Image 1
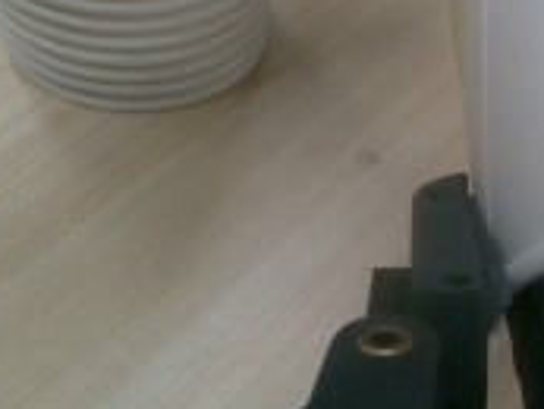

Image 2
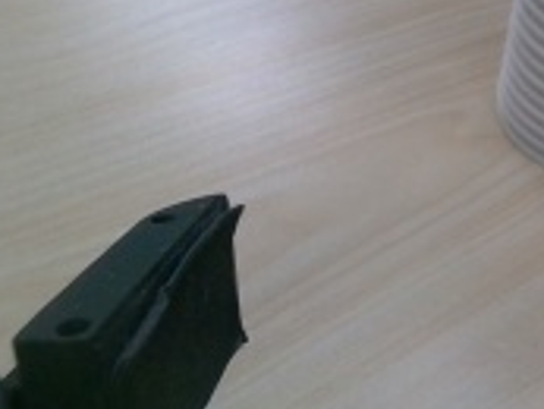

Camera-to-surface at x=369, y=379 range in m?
0.171
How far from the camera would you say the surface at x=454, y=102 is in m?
0.242
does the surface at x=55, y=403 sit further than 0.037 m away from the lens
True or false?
True
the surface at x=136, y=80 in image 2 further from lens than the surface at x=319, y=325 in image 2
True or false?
True
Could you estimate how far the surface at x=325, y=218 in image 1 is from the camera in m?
0.175
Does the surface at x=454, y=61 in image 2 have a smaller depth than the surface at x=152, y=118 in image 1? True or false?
False
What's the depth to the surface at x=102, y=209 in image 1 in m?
0.175
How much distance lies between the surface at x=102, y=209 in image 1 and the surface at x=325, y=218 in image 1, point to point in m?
0.053
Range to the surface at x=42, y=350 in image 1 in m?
0.155
